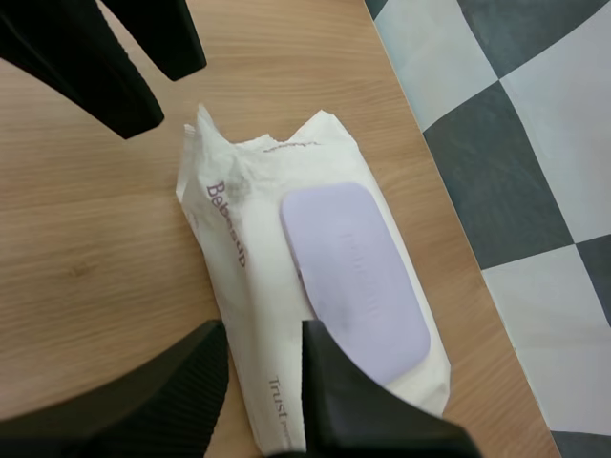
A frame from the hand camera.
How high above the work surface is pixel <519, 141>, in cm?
7.6 cm

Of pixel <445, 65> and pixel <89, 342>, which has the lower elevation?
pixel <89, 342>

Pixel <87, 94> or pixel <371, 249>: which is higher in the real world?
pixel <87, 94>

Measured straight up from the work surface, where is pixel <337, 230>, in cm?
8.2 cm

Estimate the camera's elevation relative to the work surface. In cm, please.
24.2 cm

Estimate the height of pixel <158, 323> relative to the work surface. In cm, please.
0.0 cm

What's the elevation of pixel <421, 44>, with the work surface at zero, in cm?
3.6 cm

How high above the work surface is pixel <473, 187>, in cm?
2.3 cm

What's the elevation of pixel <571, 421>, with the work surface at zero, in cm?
2.0 cm

